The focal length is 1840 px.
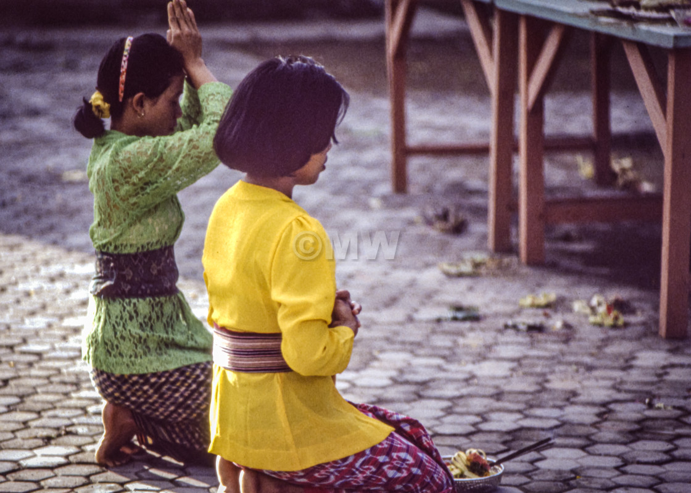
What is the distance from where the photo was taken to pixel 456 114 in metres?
22.1

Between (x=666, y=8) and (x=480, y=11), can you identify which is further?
(x=480, y=11)

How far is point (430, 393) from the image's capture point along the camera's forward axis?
7.78 metres

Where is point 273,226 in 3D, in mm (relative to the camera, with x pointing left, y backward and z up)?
(170, -4316, 48)

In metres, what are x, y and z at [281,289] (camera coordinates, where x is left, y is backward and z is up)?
(0.15, -4.20, -0.10)

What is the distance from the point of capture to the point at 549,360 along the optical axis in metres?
8.48

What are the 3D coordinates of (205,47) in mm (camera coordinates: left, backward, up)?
(2374, -31281, 3386)

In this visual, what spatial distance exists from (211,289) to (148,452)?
221cm

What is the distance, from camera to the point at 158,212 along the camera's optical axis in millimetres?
6238

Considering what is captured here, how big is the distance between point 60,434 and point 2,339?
7.25 ft

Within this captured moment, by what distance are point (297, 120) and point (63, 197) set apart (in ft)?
36.1

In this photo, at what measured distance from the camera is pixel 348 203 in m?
14.7

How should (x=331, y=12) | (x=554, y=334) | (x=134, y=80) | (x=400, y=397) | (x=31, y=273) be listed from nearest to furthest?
(x=134, y=80) → (x=400, y=397) → (x=554, y=334) → (x=31, y=273) → (x=331, y=12)

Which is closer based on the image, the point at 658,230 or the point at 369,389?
the point at 369,389

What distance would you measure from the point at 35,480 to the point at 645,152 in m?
12.6

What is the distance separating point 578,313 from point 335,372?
18.1 ft

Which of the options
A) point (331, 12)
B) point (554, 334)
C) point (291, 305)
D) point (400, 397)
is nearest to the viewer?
point (291, 305)

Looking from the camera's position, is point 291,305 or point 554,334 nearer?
point 291,305

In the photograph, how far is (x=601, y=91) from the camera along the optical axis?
49.3 ft

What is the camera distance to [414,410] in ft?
24.4

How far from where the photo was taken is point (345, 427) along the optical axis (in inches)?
179

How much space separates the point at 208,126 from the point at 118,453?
1383mm

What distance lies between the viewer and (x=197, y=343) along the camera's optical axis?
21.1 feet
